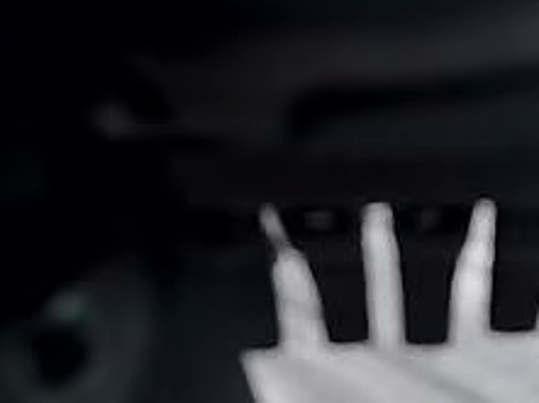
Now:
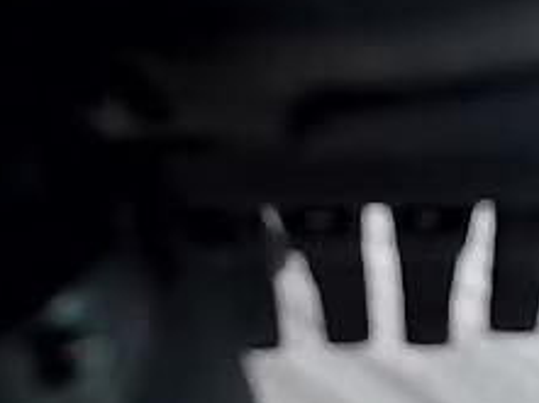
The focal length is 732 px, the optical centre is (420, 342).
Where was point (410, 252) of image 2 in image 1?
on the gripper
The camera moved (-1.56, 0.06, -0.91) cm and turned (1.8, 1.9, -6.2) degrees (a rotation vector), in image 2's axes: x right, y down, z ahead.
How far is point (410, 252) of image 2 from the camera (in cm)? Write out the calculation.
In image 1: it moves with the camera, so can't triangulate
Depth ≈ 10.9 cm
